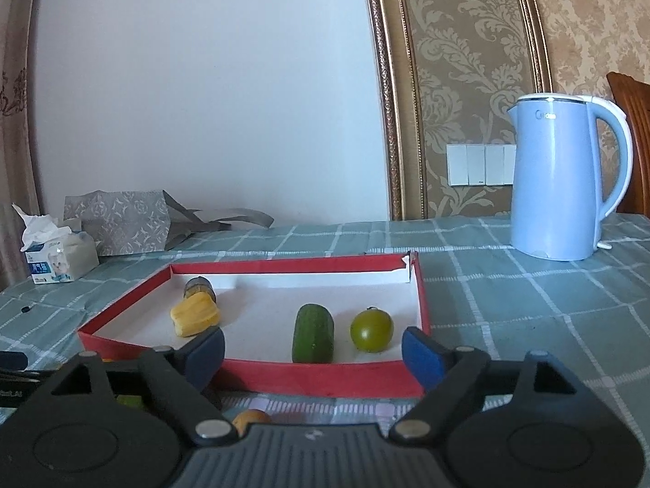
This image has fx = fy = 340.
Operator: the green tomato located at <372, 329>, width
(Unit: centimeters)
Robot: That'd be about 3.4 cm.
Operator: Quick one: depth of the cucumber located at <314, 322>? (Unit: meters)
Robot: 0.267 m from the camera.
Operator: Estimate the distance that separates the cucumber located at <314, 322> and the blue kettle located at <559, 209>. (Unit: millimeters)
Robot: Around 375 mm.
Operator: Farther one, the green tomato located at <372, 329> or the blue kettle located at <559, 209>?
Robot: Probably the blue kettle.
